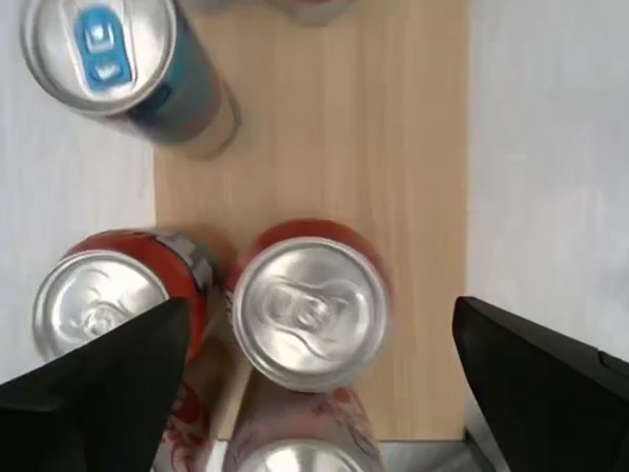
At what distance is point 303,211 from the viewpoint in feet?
0.86

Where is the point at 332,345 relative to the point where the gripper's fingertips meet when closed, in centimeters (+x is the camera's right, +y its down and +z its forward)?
(0.5, 1.7, 3.7)

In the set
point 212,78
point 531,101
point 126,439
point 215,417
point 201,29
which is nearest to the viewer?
point 126,439

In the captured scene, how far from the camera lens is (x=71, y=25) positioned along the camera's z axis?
125mm

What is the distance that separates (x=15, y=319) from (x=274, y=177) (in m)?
0.23

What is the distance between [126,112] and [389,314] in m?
0.11

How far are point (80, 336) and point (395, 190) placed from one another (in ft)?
0.62

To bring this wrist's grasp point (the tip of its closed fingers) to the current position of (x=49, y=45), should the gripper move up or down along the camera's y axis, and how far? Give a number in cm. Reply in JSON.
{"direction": "up", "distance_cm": 8.0}

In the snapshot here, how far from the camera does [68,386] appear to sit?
0.06 m

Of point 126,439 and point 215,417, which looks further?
point 215,417

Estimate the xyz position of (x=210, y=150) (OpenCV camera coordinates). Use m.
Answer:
(-0.059, -0.049, 0.237)

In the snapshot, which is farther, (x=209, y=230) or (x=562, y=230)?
(x=562, y=230)

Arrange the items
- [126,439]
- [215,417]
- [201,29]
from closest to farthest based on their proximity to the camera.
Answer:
[126,439] → [215,417] → [201,29]

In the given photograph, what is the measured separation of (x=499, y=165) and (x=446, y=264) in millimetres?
94

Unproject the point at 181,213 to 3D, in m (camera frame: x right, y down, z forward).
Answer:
(-0.083, -0.014, 0.258)

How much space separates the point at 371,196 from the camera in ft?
0.87

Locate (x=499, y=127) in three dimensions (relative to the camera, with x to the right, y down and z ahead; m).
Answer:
(0.129, -0.076, 0.309)

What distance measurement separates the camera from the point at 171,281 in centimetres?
14.5

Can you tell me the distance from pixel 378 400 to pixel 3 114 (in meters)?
0.33

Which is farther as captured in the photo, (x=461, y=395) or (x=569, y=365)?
(x=461, y=395)

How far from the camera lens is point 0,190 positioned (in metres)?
0.30

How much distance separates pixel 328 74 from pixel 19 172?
23.6 cm

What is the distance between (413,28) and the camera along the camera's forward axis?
0.851 ft

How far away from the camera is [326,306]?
5.79 inches

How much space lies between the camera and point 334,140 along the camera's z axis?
10.31 inches

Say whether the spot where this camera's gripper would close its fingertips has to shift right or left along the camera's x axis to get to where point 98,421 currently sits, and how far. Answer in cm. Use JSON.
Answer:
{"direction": "left", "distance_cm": 3.4}

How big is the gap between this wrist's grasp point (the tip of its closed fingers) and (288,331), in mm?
41
